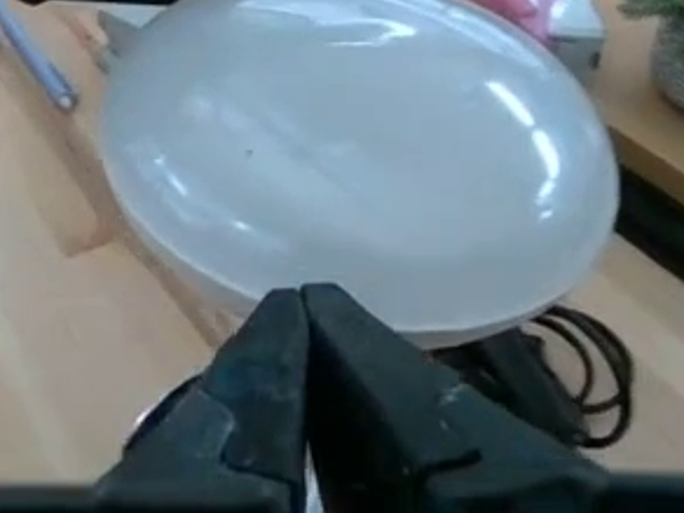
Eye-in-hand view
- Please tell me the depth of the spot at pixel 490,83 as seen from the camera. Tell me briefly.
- Roughly 0.162 m.
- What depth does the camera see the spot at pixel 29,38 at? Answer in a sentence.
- The spot at pixel 29,38 sits about 0.414 m away.
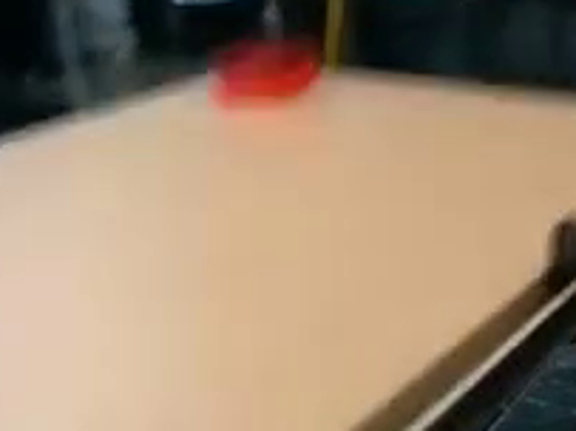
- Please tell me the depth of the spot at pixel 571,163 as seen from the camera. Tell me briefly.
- Roughly 0.851 m.
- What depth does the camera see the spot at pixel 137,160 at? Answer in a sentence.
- The spot at pixel 137,160 sits about 1.030 m away.
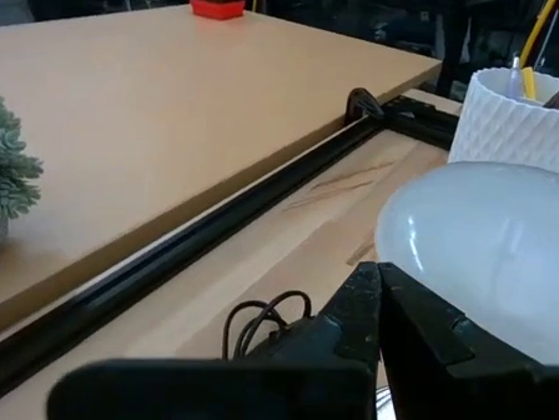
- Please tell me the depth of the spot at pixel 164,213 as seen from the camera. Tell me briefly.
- Roughly 0.354 m.
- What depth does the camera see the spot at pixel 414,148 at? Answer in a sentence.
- The spot at pixel 414,148 sits about 0.478 m away.
